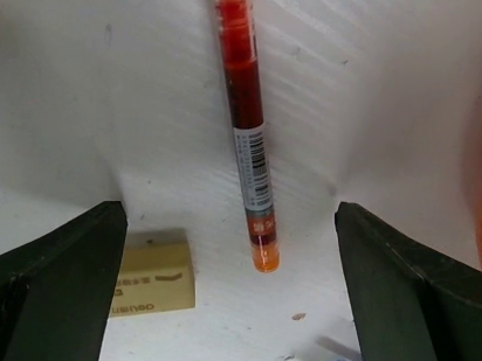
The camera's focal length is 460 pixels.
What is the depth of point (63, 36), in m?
0.120
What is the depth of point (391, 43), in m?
0.129
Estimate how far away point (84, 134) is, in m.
0.135
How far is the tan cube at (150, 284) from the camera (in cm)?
16.0
